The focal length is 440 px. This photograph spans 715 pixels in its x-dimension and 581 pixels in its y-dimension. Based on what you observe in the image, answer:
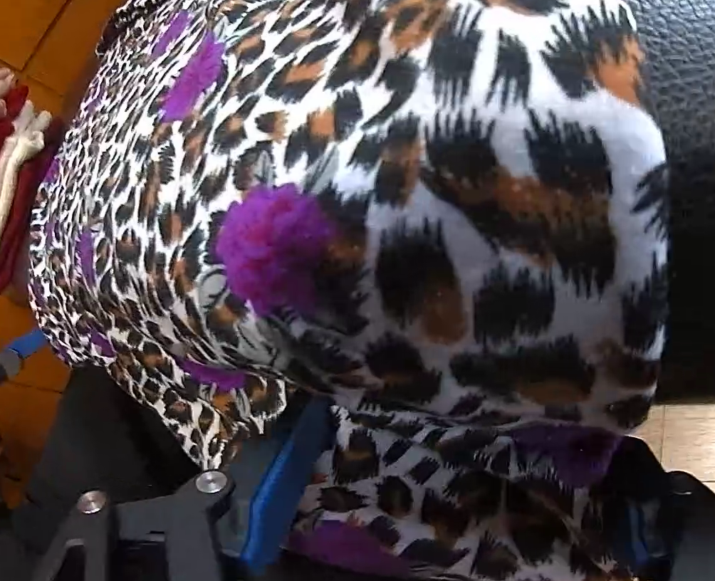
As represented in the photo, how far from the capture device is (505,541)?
0.080 meters

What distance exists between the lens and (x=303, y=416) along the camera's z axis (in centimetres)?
9.7

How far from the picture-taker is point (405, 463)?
93mm

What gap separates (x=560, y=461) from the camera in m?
0.075

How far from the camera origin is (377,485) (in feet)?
0.312

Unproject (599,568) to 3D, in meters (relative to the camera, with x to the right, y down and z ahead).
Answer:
(0.048, 0.060, 0.068)

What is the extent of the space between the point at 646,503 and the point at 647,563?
13 millimetres

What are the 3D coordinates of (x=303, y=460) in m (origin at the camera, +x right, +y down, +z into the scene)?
(-0.013, 0.038, 0.093)

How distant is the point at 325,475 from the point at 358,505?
0.011 m

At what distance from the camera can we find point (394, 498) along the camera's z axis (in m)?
0.093

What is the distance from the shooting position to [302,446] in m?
0.094

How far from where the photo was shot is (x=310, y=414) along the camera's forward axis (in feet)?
0.322

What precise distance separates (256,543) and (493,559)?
52 millimetres

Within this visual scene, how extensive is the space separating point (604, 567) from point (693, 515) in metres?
0.025

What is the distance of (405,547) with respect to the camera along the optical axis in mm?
91

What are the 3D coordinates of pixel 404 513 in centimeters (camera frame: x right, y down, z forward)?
(0.9, 5.1, 9.2)

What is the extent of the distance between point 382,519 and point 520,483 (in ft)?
0.114
